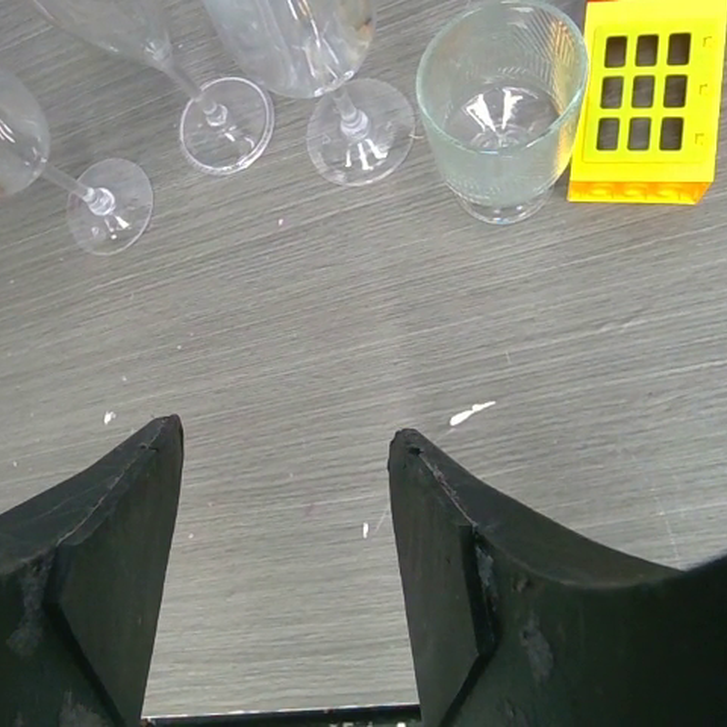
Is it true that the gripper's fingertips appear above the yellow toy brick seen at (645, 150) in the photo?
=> no
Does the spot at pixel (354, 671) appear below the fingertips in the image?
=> yes
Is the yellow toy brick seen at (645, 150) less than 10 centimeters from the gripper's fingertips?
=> no
